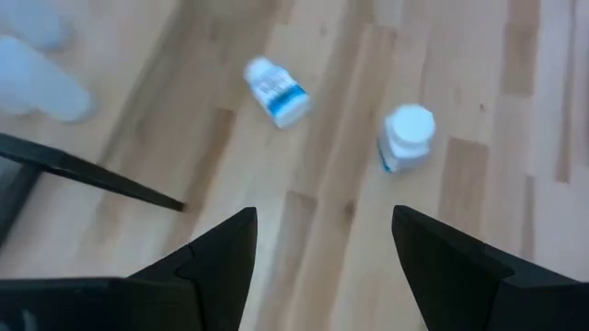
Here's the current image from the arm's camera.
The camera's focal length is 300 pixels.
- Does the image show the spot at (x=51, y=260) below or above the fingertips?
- Below.
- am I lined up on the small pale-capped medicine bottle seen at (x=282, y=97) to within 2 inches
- Yes.
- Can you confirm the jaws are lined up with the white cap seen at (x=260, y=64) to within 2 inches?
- No.
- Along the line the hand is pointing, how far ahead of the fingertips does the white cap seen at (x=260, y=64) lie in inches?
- 11.6 inches.
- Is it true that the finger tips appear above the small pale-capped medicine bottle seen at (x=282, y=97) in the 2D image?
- No.
